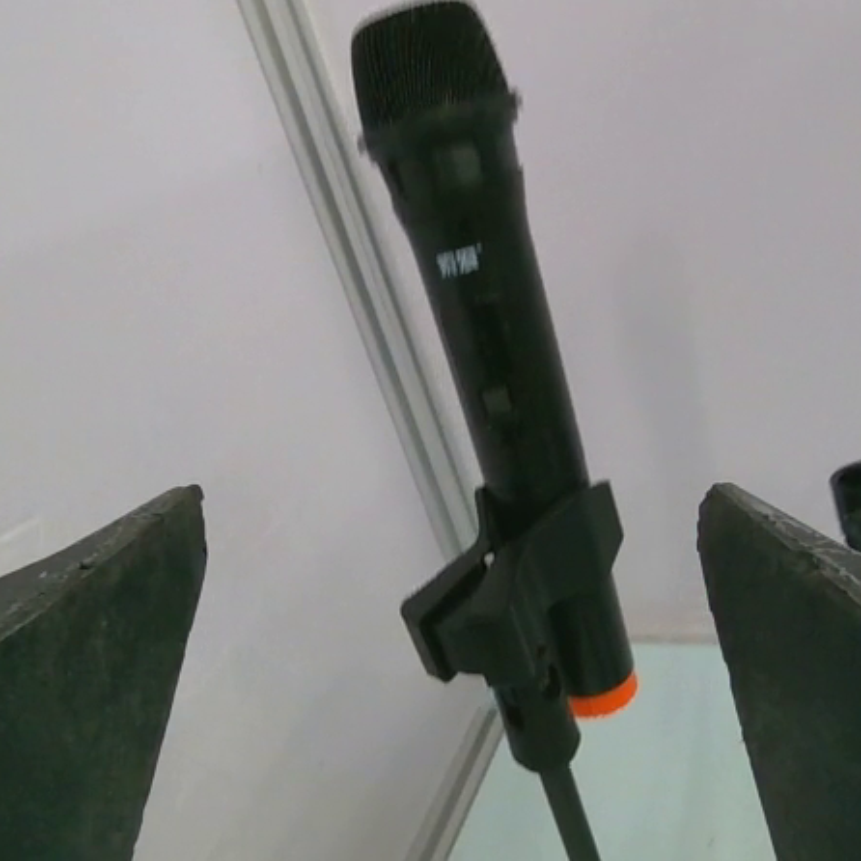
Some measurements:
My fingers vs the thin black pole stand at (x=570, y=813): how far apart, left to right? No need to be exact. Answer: Right 0.04 metres.
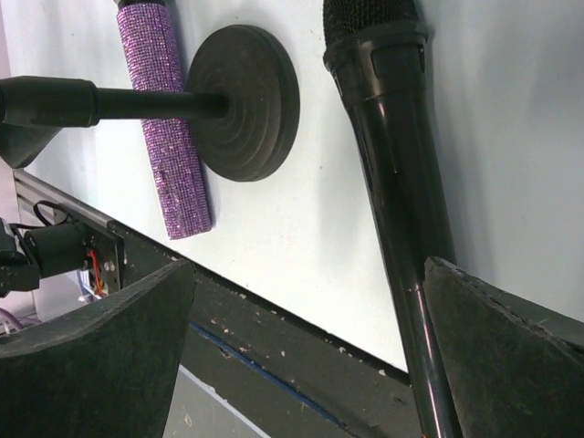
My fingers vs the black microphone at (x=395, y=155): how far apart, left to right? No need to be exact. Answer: Right 0.04 metres.
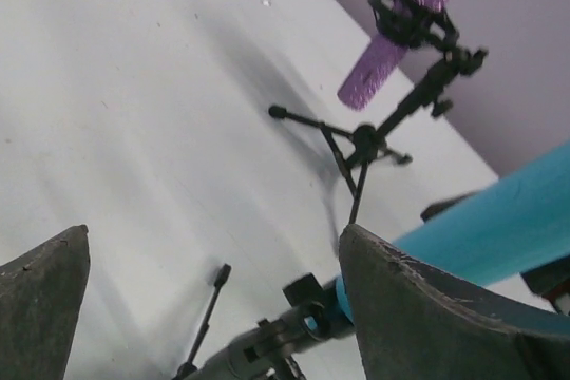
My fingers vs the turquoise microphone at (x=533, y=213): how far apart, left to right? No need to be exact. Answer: Right 0.11 metres.
